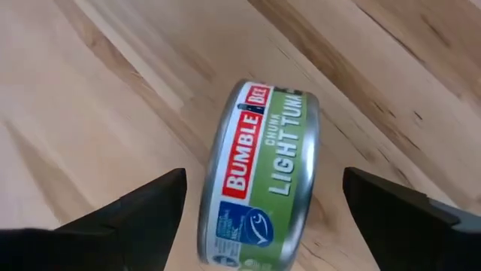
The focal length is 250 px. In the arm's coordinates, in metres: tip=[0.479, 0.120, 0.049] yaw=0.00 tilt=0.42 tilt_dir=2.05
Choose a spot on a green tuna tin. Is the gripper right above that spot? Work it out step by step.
Green tuna tin: at (259, 181)
Going straight down, the gripper lands at: (268, 177)
Gap right in the image ≈ 0.001 m
Gap up in the image ≈ 0.004 m
Image right, in the arm's axes = (cos(yaw), sin(yaw)) = (cos(0.00), sin(0.00)) = (1.000, 0.000)
Image up, in the arm's axes = (-sin(yaw), cos(yaw)) = (0.000, 1.000)
Move = gap right × image right + gap up × image up = 0.001 × (1.000, 0.000) + 0.004 × (0.000, 1.000) = (0.001, 0.004) m
Target = tip + move = (0.479, 0.120) + (0.001, 0.004) = (0.480, 0.124) m
Length of the move = √(0.001² + 0.004²) = 0.004 m
Lined up (within 0.02 m)? 0.004 < 0.02, so yes
